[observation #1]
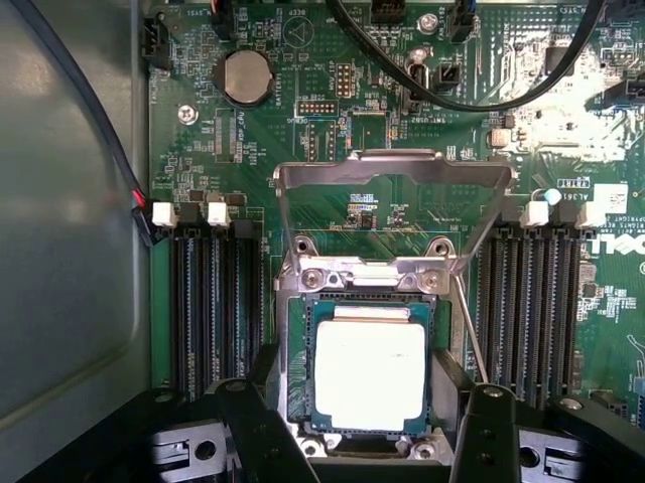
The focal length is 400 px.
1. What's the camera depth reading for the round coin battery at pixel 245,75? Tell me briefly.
That's 15.4 centimetres.
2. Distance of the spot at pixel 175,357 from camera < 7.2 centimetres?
Nope.
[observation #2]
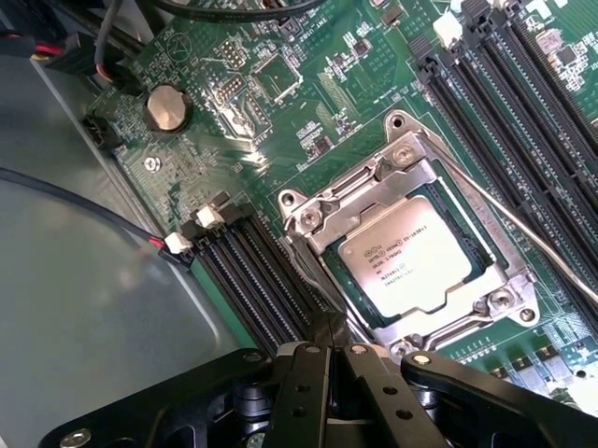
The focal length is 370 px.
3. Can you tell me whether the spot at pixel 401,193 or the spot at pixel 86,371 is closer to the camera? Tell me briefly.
Looks like the spot at pixel 86,371.
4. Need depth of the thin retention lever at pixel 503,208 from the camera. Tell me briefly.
Approximately 14.3 centimetres.
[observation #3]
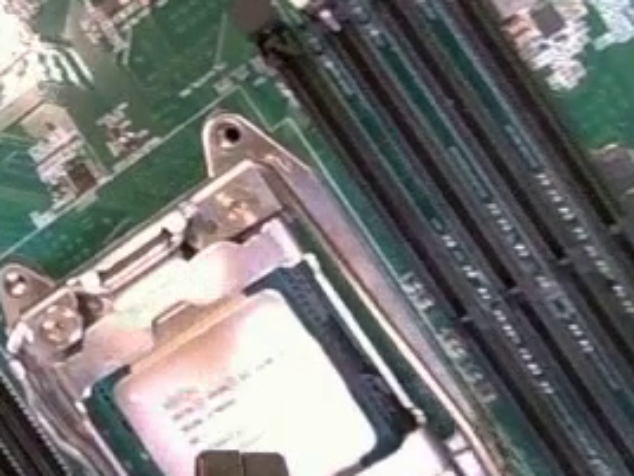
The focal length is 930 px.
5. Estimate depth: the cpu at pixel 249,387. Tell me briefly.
I'd estimate 18.6 centimetres.
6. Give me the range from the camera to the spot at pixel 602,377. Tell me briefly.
About 18.4 centimetres from the camera.
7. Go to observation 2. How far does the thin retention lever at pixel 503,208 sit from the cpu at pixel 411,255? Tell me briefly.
The distance is about 3.9 centimetres.
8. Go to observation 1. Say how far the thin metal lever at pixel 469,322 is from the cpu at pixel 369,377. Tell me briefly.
I get 4.4 centimetres.
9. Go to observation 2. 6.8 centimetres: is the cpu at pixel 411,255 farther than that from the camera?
Yep.
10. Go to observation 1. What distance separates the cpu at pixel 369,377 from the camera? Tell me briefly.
Its depth is about 15.6 centimetres.
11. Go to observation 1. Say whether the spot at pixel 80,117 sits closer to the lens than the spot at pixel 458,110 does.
Yep.
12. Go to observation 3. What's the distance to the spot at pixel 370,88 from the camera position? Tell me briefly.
Roughly 17.7 centimetres from the viewpoint.
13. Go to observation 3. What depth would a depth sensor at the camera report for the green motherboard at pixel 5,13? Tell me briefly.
It's about 18.4 centimetres away.
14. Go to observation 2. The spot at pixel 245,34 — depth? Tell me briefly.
Somewhere near 15.8 centimetres.
